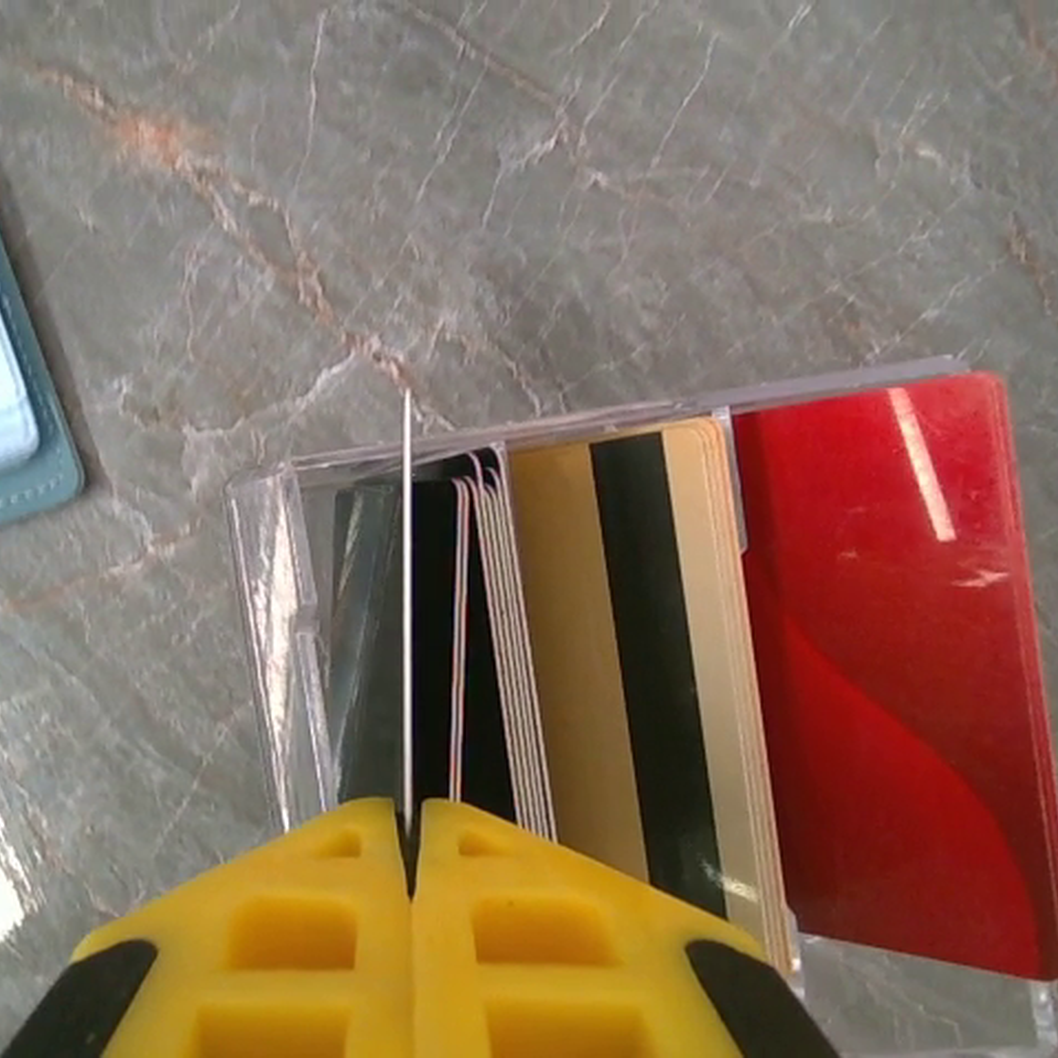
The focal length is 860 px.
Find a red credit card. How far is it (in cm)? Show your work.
Location: (884, 765)
Opposite edges: (863, 392), (937, 958)
Size in the image = sqrt((937 - 863)^2 + (958 - 392)^2) = 571 px
Real size: about 7.8 cm
Distance from the camera = focal length * real size / size in the image = 860 * 7.8 / 571 = 11.7 cm
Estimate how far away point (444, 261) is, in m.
0.182
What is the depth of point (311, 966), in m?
0.071
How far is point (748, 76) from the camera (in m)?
0.183
